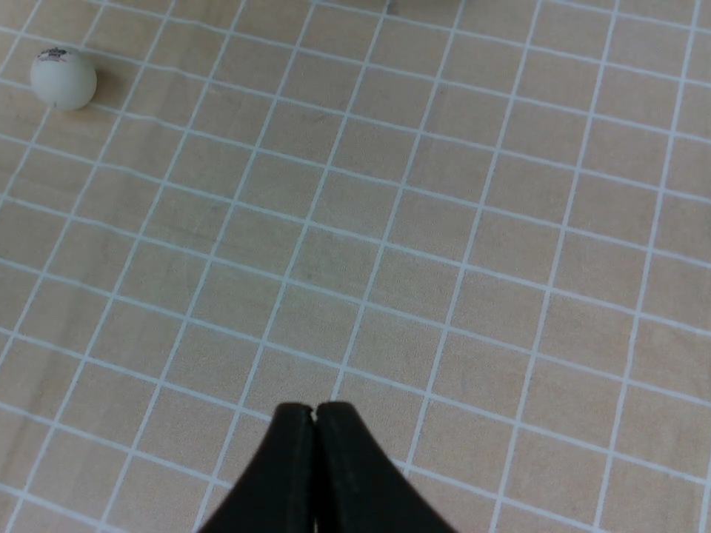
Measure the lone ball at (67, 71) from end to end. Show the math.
True size: about 3.8 cm
Endpoints: (46, 103), (80, 53)
Size in the image = sqrt((80 - 46)^2 + (103 - 53)^2) = 60 px
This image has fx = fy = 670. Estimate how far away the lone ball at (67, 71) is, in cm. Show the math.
Depth = focal length * true size / size in the image = 670 * 3.8 / 60 = 42.4 cm
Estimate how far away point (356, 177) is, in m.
0.41
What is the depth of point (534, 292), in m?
0.38
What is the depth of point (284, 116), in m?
0.43
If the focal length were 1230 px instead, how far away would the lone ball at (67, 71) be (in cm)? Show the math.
Depth = focal length * true size / size in the image = 1230 * 3.8 / 60 = 77.9 cm
